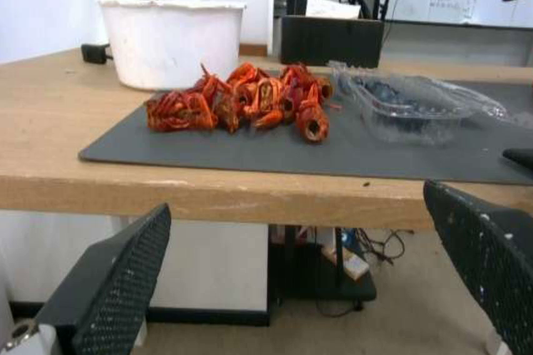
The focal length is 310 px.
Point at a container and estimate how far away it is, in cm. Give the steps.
Location: (162, 40)
Edge pixels: (109, 43), (238, 47)
Size in the image = √((238 − 109)² + (47 − 43)²) = 129 px
True size ≈ 18.5 cm
Distance = focal length × true size / size in the image = 310 × 18.5 / 129 = 44.5 cm
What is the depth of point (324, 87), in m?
0.393
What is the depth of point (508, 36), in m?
2.920
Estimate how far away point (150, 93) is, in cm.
43.7
